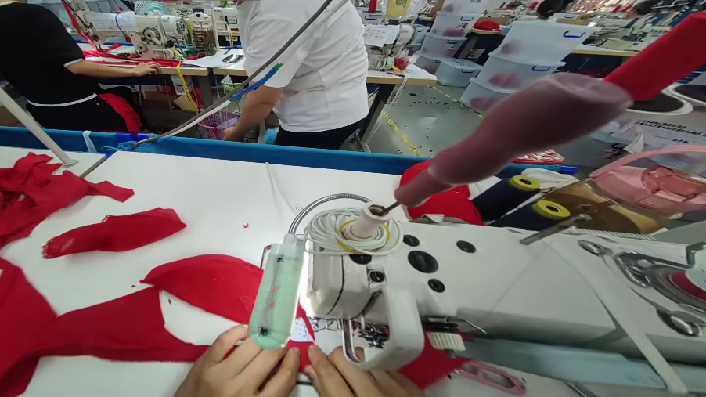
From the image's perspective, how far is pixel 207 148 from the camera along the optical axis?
0.57m

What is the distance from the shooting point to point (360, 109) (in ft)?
2.35

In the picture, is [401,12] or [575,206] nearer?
[575,206]

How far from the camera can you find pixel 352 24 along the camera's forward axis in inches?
19.95

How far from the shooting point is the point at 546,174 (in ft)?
2.21

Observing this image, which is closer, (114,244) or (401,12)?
(114,244)

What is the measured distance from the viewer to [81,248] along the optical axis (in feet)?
0.82

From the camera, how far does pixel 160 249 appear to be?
30.7cm

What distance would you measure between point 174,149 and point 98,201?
0.28m

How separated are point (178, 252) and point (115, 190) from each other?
211 mm

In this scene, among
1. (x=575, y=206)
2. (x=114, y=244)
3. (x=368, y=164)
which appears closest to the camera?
(x=114, y=244)

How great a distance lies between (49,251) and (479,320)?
44.5 centimetres

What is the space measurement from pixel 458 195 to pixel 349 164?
0.28 m

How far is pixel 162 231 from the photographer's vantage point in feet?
1.01

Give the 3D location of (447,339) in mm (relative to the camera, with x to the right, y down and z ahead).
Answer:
(43, 93, 160)

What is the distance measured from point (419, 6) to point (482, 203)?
1442 millimetres

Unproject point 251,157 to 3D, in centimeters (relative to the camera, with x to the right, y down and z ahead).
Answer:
(-26.9, -14.7, 62.1)

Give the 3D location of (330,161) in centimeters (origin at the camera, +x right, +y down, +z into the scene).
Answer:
(-5.9, -13.0, 66.0)

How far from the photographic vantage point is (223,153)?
593 millimetres

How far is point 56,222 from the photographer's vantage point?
279 mm

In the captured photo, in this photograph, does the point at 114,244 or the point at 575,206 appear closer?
the point at 114,244

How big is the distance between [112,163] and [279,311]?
54.8cm

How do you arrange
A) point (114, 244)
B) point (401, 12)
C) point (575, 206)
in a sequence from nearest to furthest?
1. point (114, 244)
2. point (575, 206)
3. point (401, 12)
